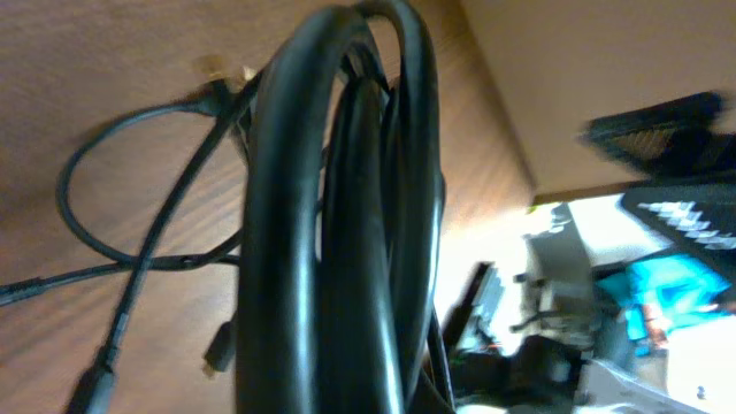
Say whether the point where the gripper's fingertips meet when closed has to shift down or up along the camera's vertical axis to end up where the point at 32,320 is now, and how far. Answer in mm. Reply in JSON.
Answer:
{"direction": "down", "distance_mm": 35}

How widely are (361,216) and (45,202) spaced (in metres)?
0.271

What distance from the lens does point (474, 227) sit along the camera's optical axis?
63.2 cm

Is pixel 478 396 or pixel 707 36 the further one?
pixel 707 36

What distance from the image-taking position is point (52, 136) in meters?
0.247

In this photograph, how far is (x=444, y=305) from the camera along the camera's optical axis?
53.2 centimetres

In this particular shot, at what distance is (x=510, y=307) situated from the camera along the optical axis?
63.3cm

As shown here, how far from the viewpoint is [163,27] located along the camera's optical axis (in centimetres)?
31.2

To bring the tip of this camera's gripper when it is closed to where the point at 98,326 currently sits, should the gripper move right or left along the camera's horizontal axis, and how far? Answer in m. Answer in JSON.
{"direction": "left", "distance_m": 0.180}

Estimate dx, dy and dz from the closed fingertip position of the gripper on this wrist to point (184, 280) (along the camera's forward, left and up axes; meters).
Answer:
(0.196, 0.144, -0.023)

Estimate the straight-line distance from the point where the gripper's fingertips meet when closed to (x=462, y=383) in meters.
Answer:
0.430

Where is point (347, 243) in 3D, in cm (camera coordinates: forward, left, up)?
(6.4, 0.4, -0.6)

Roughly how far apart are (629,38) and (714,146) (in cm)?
52.6

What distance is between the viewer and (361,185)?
68mm

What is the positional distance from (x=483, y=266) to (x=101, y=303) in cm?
53.7

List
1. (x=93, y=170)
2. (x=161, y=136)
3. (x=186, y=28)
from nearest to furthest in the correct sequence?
(x=93, y=170) < (x=161, y=136) < (x=186, y=28)

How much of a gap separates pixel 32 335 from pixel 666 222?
363mm

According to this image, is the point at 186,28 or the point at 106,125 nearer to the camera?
the point at 106,125

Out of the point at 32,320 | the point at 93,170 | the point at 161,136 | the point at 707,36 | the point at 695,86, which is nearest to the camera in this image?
the point at 32,320

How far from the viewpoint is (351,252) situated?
0.207ft

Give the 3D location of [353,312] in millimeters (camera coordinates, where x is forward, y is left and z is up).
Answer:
(60, 2, -17)

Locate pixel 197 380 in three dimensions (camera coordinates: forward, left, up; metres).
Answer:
(0.286, 0.132, -0.133)

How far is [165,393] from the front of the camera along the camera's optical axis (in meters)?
0.269

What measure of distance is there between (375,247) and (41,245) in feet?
0.884

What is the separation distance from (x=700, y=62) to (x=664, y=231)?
0.624m

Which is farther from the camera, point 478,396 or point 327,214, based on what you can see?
point 478,396

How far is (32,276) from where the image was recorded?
229mm
